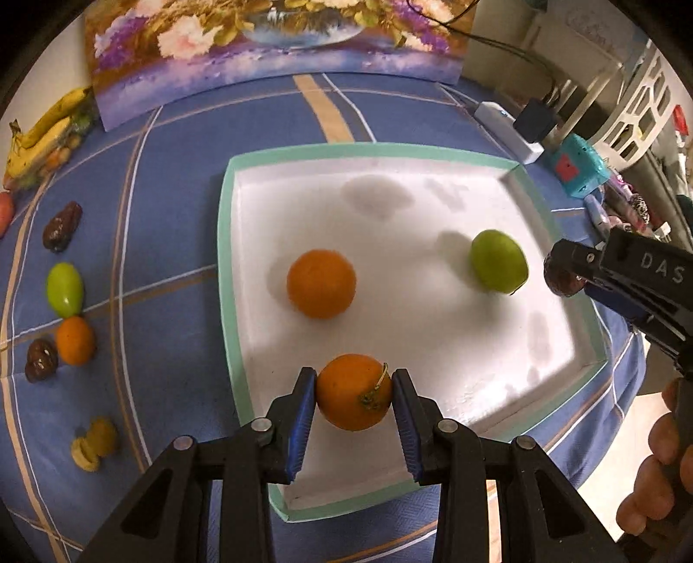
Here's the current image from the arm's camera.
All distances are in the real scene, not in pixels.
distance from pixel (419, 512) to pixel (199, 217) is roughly 25 centimeters
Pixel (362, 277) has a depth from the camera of 17 centimeters.
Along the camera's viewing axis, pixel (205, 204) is 17 centimeters out.
